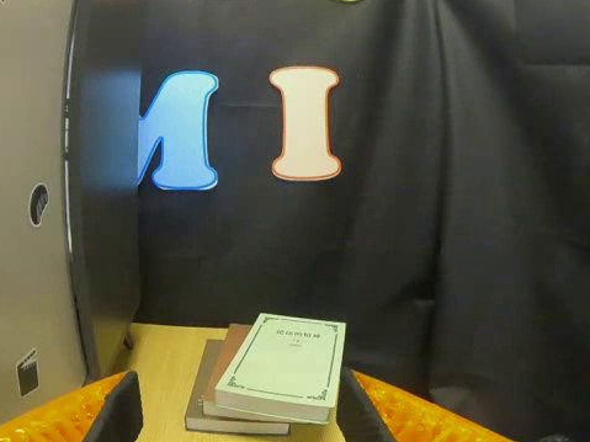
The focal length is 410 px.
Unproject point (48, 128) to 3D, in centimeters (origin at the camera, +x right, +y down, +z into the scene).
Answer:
(-22.2, -9.7, 29.9)

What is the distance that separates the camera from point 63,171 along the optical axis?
1.123 feet

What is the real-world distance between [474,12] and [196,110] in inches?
26.36

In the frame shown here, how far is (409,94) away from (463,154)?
0.19 meters

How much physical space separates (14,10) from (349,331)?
87.4 cm

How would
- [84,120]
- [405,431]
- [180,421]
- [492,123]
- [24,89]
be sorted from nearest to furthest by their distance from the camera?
[405,431]
[24,89]
[84,120]
[180,421]
[492,123]

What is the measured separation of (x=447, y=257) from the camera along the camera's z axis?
2.533ft

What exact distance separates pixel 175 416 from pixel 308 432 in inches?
8.09

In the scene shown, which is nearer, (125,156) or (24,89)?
(24,89)

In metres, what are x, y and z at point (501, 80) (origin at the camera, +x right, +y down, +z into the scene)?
(0.432, -0.315, 0.679)

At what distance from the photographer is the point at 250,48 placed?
75.6cm

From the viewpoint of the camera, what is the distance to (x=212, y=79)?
0.74 m

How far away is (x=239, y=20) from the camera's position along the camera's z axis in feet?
2.44

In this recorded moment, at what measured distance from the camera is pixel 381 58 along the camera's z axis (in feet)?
2.65

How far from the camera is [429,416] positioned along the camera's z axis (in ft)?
0.35

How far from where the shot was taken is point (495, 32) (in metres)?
0.67

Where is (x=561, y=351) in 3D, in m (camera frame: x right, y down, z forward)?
(0.521, 0.279, 0.593)

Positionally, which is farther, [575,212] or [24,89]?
[575,212]

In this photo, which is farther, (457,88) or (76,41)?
(457,88)

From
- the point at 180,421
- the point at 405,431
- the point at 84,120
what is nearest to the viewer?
the point at 405,431

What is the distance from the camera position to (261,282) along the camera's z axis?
2.705 feet

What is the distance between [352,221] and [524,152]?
1.299ft

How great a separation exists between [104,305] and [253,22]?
2.307 ft
